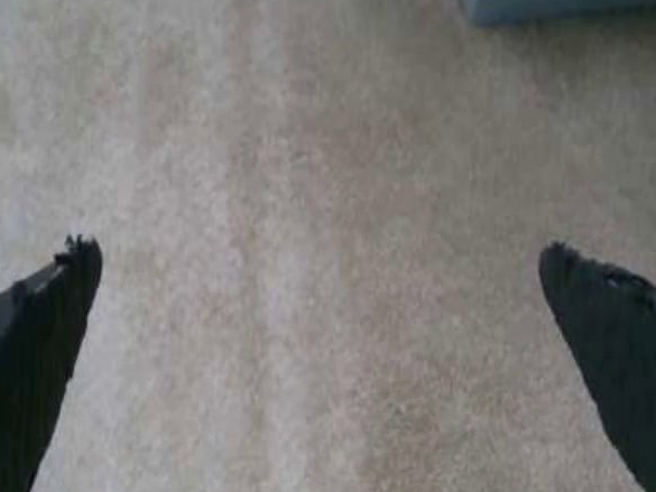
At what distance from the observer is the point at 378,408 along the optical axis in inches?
15.78

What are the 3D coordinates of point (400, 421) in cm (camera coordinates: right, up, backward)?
(5.2, -9.5, -39.7)

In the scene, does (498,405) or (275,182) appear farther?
(275,182)

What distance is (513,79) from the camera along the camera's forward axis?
22.16 inches

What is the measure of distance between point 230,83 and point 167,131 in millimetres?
78

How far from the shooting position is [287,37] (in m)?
0.596

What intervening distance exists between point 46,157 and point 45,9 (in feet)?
0.627

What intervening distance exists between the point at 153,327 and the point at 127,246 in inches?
2.80

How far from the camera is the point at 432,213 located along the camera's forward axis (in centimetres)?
48.4

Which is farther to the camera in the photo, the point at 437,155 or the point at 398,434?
the point at 437,155

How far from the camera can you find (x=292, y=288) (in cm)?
44.8

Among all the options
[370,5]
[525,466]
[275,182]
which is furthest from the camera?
[370,5]

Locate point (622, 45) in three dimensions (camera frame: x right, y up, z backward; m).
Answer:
(0.298, 0.153, -0.584)

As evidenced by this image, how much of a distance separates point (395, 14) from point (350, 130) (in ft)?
0.477

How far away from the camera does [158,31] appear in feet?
1.974

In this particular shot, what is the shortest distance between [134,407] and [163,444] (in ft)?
0.110

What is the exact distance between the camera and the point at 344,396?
40.5cm

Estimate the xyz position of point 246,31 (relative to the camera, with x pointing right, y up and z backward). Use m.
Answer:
(-0.091, 0.177, -0.600)

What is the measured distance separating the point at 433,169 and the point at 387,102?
0.077 metres

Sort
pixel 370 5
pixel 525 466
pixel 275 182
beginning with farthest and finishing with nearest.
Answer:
pixel 370 5 → pixel 275 182 → pixel 525 466

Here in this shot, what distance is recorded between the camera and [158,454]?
381mm

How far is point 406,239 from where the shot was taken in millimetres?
471

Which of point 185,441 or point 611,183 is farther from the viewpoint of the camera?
point 611,183
